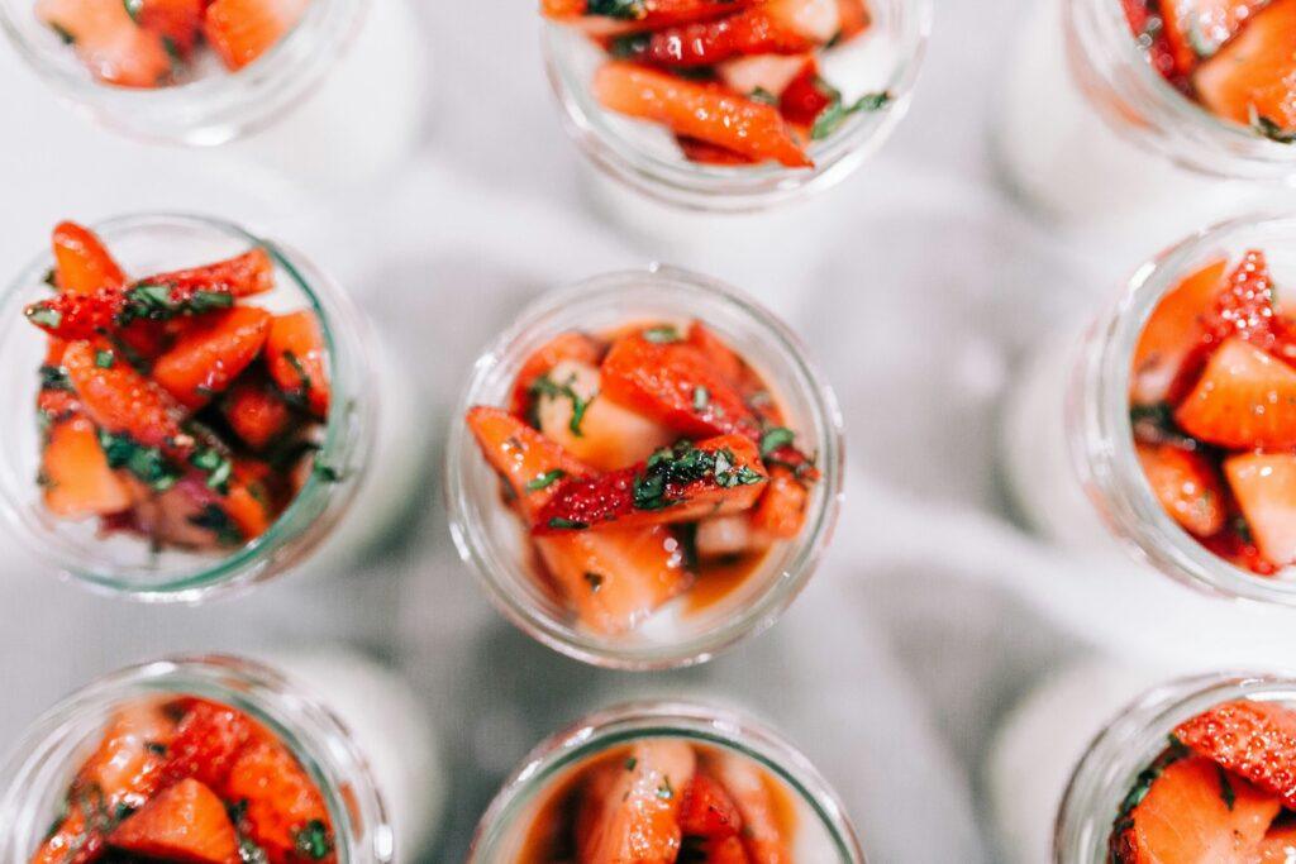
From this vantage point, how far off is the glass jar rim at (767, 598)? 11.0 in.
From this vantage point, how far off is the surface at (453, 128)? 13.2 in.
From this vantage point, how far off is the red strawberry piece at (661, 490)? 10.4 in.
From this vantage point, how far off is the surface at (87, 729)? 11.2 in.
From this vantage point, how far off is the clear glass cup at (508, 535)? 11.4 in.
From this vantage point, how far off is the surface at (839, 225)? 13.1 in.
